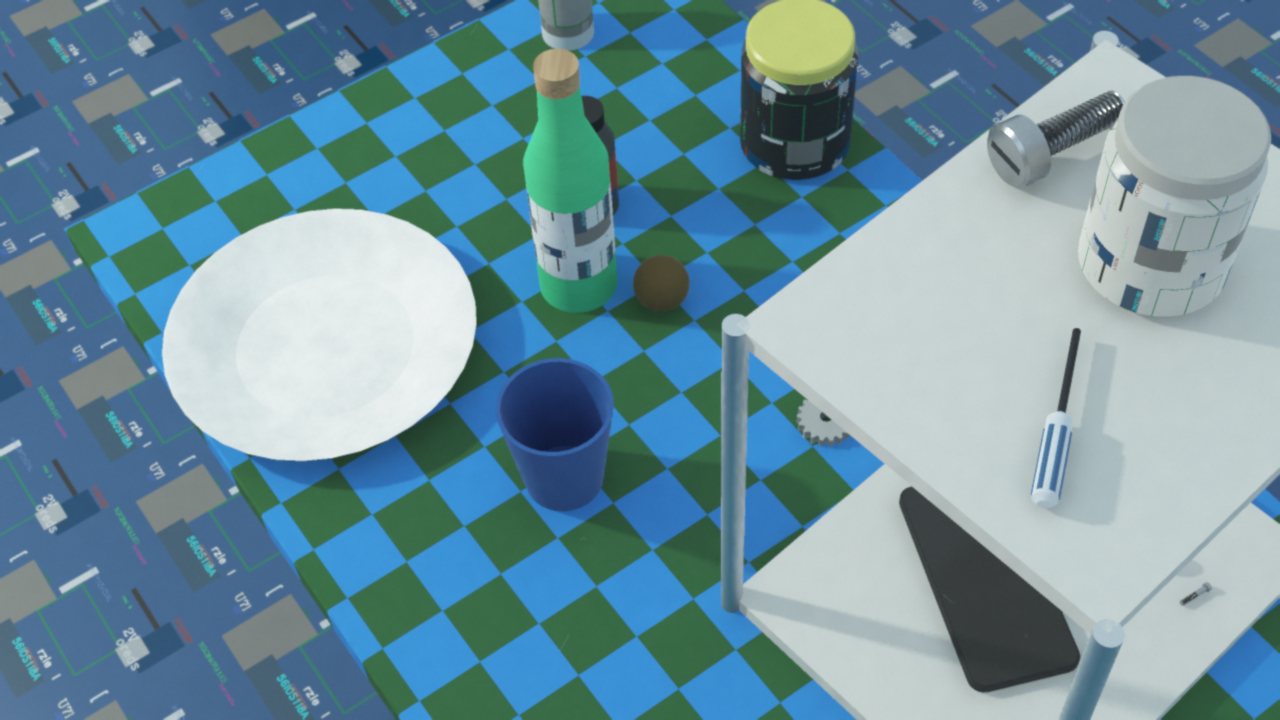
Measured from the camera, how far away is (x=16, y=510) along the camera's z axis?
78.82 inches

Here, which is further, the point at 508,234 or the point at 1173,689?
the point at 508,234

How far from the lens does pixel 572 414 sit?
121.6cm

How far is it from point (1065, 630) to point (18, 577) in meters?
1.28

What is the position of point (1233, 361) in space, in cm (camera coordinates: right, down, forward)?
(30.5, 0.1, 89.0)

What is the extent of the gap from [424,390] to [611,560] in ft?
0.63

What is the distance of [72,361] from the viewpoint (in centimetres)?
212.5

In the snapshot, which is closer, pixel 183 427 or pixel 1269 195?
pixel 1269 195

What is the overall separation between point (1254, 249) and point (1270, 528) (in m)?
0.31

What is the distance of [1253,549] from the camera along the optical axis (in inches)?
45.78

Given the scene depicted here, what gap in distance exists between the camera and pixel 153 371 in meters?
2.11

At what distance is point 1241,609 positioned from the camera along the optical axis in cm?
113.7

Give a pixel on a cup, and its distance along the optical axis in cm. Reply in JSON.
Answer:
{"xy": [557, 423], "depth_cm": 122.4}

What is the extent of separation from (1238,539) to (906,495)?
0.732 ft

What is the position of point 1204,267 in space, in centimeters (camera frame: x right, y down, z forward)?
(28.3, -4.6, 87.1)

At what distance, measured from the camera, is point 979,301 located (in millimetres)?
919

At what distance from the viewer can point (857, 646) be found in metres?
1.13

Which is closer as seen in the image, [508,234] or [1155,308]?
[1155,308]
